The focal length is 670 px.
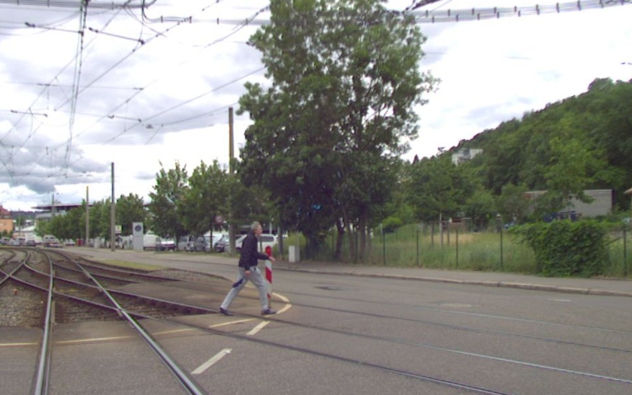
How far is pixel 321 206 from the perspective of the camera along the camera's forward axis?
40158 millimetres

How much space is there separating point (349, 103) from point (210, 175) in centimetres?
2879

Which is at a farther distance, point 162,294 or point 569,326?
point 162,294

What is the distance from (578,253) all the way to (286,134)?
17.3 metres

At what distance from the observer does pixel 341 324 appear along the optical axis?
421 inches

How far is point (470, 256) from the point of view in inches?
1084

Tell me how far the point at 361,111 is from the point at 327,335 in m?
23.6

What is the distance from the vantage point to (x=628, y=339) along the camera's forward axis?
930 centimetres

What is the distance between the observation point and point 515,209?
66.7 m

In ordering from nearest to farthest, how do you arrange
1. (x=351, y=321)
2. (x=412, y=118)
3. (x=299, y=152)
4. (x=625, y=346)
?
(x=625, y=346) → (x=351, y=321) → (x=299, y=152) → (x=412, y=118)

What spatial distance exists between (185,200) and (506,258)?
38.1 meters

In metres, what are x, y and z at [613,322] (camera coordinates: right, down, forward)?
(4.45, 1.85, 10.55)

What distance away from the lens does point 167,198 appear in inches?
2798

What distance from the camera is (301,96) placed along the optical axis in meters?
34.8

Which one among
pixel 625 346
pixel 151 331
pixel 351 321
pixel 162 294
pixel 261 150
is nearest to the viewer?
pixel 625 346

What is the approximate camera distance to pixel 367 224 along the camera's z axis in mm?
34021

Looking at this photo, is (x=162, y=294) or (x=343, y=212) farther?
(x=343, y=212)

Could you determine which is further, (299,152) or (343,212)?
(343,212)

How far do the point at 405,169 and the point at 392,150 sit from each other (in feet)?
3.70

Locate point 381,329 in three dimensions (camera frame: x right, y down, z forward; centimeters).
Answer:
(96, 193, 1010)

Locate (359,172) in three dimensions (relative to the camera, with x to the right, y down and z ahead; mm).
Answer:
(2138, -1221, 34628)

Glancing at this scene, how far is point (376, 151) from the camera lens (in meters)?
35.4

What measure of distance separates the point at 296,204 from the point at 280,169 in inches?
222
